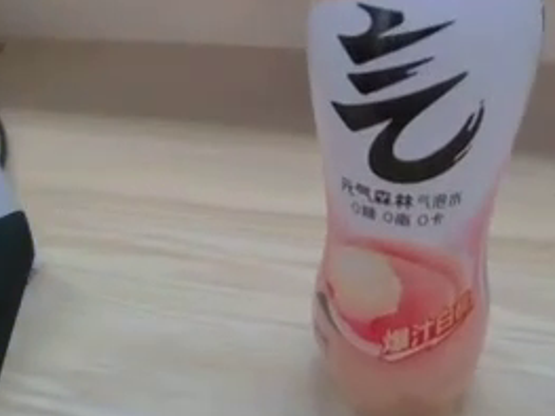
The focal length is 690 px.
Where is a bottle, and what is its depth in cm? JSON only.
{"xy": [429, 5], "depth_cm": 16.4}
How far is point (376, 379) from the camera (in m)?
0.250
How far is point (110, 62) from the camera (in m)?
0.573
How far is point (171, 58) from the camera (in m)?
0.566
